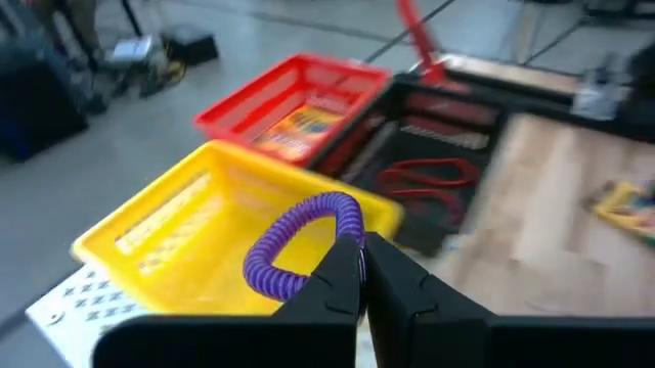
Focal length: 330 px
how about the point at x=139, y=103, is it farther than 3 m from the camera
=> No
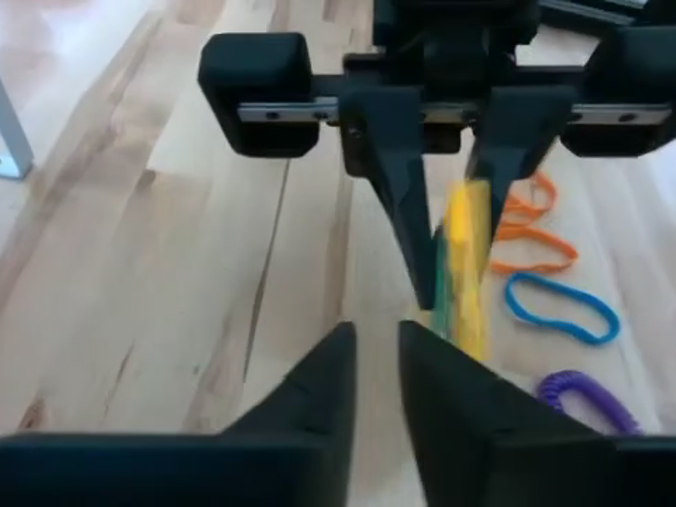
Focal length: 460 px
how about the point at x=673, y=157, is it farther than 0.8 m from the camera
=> No
